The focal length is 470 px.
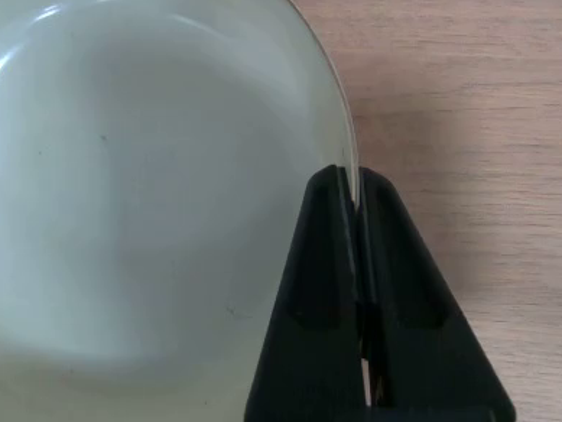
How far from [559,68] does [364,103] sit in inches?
2.50

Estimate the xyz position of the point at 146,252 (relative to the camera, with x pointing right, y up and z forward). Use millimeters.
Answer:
(-47, -14, 171)

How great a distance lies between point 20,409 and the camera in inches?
6.41

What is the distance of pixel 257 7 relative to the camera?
13.9 centimetres

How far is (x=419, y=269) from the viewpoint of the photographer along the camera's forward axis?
88 mm

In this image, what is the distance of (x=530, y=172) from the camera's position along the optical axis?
0.141 m

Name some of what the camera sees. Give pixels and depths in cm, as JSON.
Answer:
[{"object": "small translucent bowl", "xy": [85, 197], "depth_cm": 17.3}]

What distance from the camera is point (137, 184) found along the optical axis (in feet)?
0.556

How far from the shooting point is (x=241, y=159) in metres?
0.160

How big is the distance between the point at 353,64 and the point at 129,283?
0.109m

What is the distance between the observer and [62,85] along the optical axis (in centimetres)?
16.8

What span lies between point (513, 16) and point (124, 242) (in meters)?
0.153

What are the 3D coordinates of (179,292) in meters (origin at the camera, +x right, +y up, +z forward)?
(-0.035, -0.029, 0.169)

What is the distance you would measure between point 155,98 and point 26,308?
8.8 centimetres

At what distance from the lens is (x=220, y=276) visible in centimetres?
16.6
